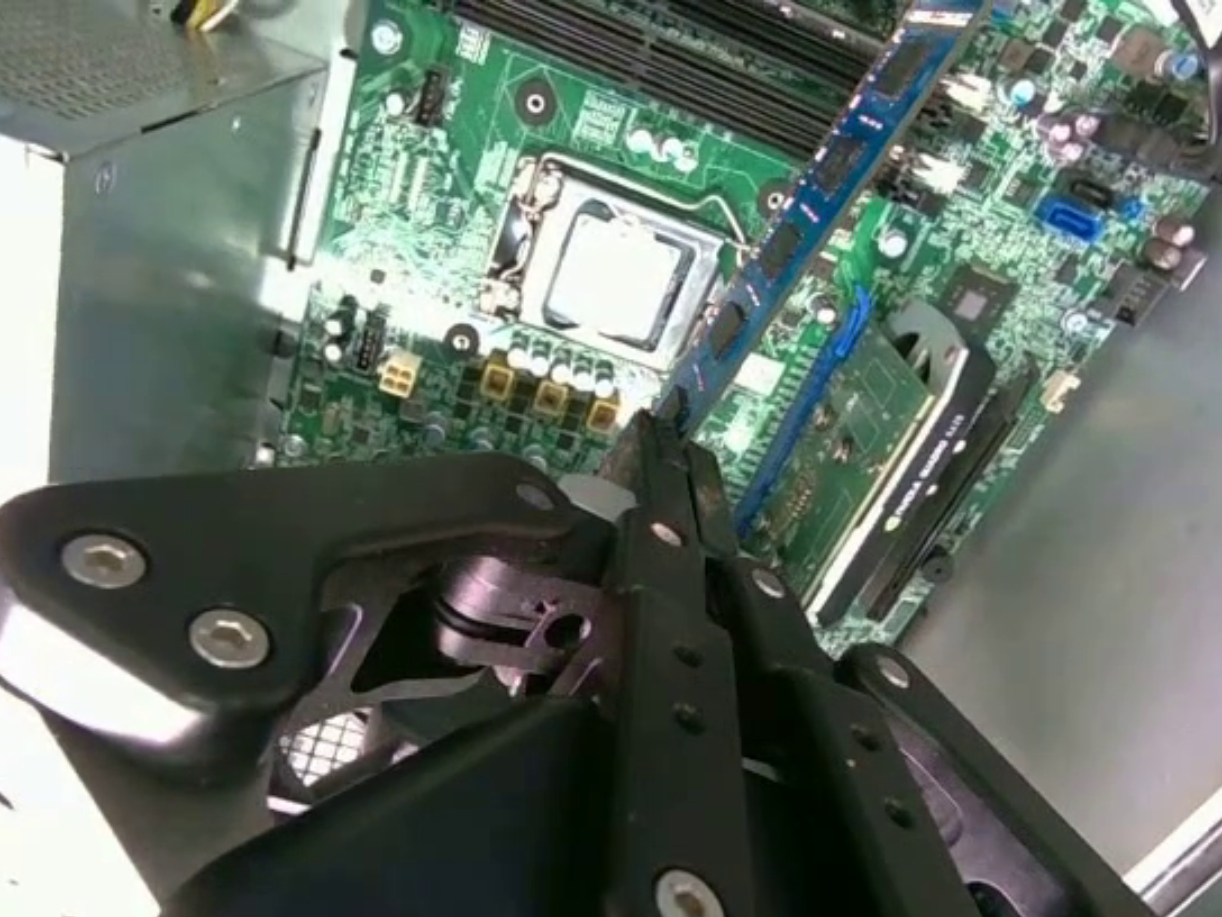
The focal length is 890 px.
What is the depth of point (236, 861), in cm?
6.0
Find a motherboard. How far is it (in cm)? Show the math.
Location: (560, 169)
Edge pixels: (329, 186), (1096, 349)
Span in pixels = √((1096 - 329)² + (349 - 186)²) = 784 px
True span ≈ 24.7 cm
Depth = focal length · true span / span in pixels = 890 · 24.7 / 784 = 28.0 cm
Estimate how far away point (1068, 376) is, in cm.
28.8
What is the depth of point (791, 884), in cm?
8.0
